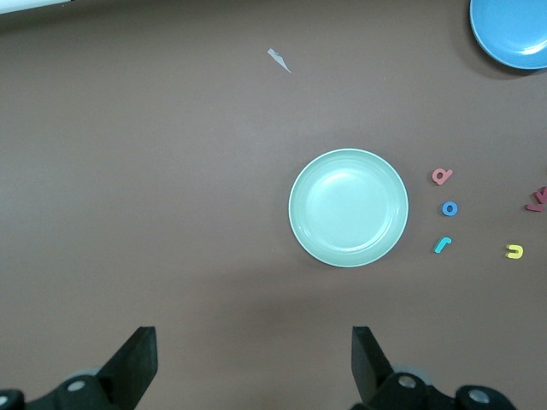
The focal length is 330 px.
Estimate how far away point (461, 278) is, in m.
0.574
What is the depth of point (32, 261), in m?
0.601
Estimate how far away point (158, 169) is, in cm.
58.1
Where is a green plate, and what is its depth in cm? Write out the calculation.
Pixel: (348, 201)
Endpoints: (289, 207), (408, 207)
Span in the image = 408 - 289 = 119 px
Physical span ≈ 19.6 cm
Depth = focal length · physical span / span in the image = 330 · 19.6 / 119 = 54.4 cm
